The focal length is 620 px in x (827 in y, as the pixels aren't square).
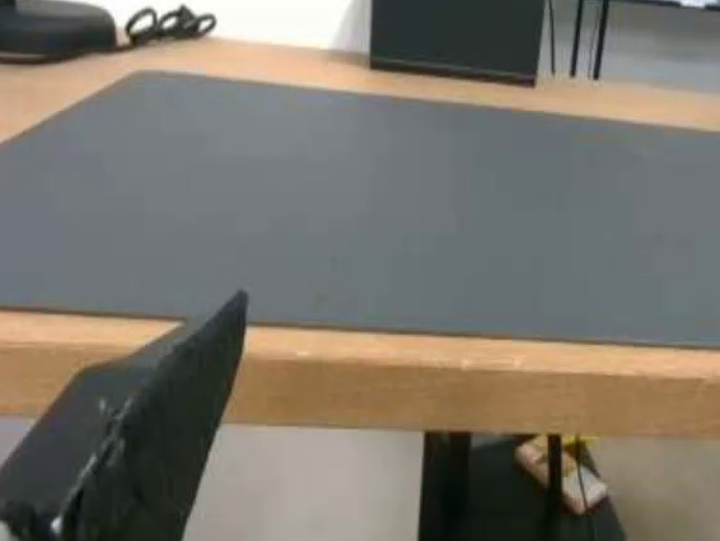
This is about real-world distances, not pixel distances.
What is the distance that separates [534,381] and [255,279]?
12.5cm

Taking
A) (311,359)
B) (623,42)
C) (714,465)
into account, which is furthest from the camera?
(623,42)

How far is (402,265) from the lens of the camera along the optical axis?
0.978 ft

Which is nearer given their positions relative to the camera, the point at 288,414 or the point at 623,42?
the point at 288,414

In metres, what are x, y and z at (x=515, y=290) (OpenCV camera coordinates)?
(0.073, 0.007, 0.284)

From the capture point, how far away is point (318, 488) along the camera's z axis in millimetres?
1067

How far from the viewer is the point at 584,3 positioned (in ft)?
8.683

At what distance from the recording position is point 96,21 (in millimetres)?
671

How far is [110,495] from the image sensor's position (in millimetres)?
87

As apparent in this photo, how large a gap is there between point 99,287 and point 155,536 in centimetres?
18.6

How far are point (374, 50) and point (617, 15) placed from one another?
8.472 ft

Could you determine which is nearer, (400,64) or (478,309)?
(478,309)

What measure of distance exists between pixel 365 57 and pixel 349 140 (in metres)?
0.361

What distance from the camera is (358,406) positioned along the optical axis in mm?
247

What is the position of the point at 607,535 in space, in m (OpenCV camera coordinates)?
(0.494, 0.397, 1.161)

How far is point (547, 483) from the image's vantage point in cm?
127.8

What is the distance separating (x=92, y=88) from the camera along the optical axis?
539 millimetres
